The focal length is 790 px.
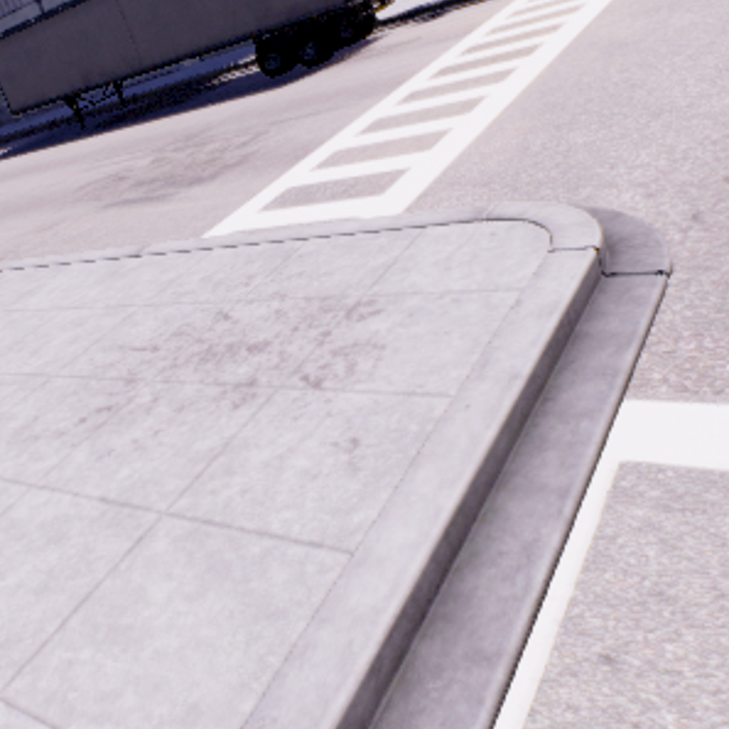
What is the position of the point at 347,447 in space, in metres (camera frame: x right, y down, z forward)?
(-0.13, 0.45, 4.47)

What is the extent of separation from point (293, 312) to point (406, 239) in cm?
132

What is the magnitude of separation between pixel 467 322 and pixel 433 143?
562 centimetres

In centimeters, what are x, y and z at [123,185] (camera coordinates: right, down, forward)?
(-471, -351, 1454)

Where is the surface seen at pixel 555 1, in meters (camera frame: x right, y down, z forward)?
(3.92, -7.70, 16.97)

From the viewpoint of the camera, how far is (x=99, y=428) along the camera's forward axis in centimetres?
547

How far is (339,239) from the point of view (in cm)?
742

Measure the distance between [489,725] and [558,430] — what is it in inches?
68.3

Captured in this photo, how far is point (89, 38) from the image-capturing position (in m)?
23.4

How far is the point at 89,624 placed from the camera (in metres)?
3.75

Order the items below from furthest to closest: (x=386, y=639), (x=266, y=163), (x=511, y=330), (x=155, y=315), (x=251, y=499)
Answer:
(x=266, y=163)
(x=155, y=315)
(x=511, y=330)
(x=251, y=499)
(x=386, y=639)

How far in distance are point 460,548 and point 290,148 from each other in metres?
10.0

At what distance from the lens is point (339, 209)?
9.09 meters

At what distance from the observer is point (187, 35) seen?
21642 millimetres

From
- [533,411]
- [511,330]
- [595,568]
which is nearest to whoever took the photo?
[595,568]

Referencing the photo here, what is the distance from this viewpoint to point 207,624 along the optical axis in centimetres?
357

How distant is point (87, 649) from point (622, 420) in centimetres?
296

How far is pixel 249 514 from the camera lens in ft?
13.7

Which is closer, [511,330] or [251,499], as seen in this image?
[251,499]

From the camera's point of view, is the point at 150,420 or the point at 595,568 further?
the point at 150,420

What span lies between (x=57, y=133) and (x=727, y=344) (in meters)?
28.0

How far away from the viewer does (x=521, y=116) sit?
10150mm
